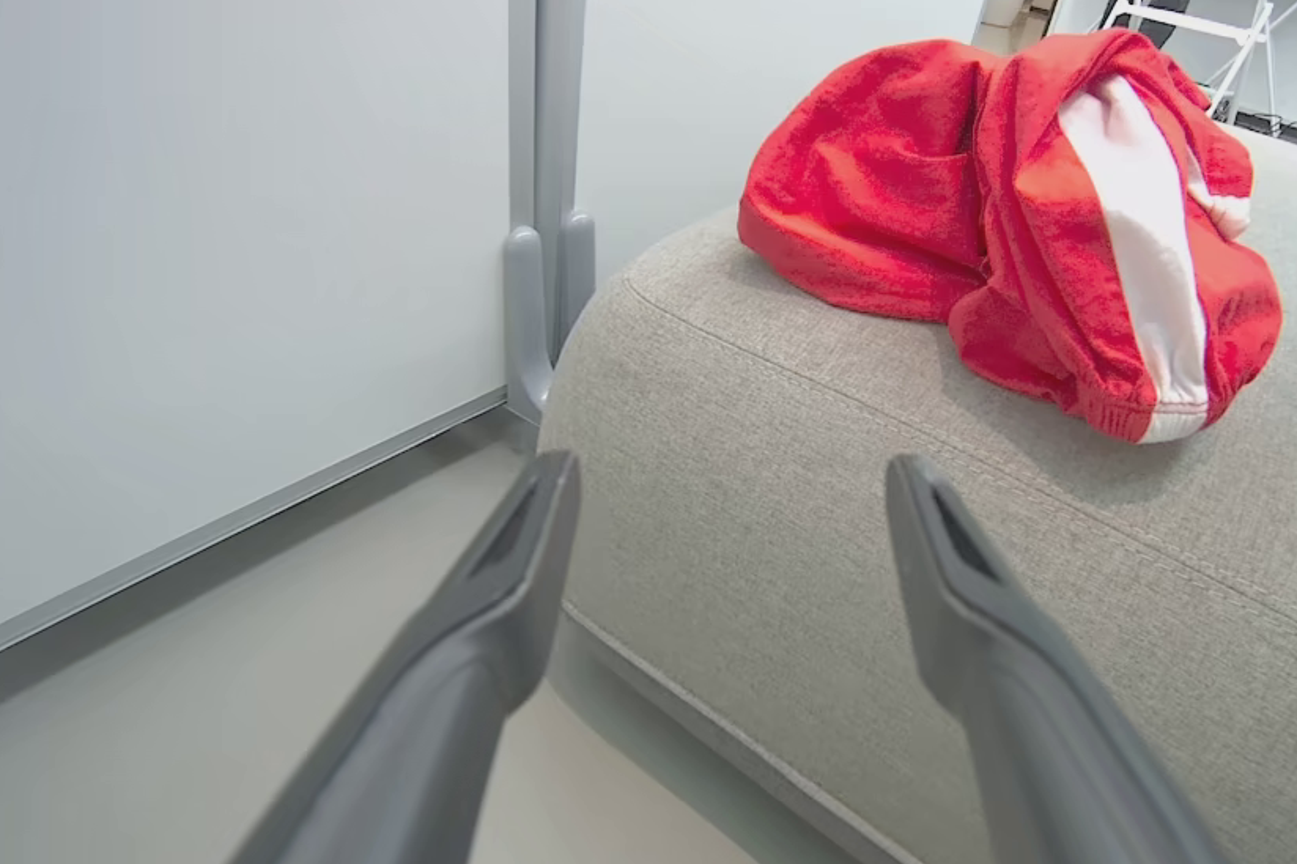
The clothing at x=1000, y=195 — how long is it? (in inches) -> Roughly 8.8in.
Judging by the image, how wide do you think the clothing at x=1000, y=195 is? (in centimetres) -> Roughly 14.4cm.
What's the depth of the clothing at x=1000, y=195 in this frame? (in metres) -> Roughly 0.296m.
